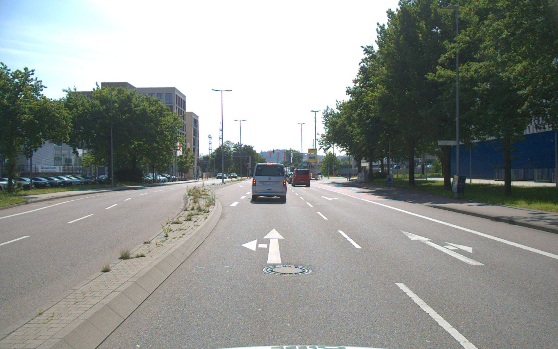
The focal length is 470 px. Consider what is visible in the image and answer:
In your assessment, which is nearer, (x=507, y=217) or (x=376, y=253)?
(x=376, y=253)

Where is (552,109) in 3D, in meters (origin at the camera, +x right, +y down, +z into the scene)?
(14.53, -3.19, 25.41)

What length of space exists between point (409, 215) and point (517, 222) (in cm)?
373

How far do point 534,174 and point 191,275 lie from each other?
170 ft

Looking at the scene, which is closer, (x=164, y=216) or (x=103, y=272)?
(x=103, y=272)

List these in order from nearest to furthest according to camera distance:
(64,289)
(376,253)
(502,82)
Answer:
(64,289) → (376,253) → (502,82)

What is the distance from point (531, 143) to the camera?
5102 centimetres

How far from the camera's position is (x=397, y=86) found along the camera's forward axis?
36328mm

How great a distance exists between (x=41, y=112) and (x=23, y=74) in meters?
3.39

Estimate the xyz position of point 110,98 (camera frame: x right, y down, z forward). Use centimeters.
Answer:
(-1914, -769, 5204)

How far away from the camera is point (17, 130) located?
3292cm

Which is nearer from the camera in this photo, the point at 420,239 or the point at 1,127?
the point at 420,239

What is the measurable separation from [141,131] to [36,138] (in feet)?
65.0

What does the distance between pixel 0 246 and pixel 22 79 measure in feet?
98.0

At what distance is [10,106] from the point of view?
1388 inches

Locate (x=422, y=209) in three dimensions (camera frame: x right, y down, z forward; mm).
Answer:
(5943, 1544, 20140)

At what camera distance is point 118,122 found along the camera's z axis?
5120 cm

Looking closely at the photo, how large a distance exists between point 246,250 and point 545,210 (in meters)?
12.8

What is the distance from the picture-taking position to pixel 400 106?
3614 cm

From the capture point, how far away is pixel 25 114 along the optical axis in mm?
33232

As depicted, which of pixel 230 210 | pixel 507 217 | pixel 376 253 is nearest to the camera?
pixel 376 253

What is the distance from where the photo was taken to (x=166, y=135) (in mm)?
56177

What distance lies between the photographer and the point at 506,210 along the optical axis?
57.1ft
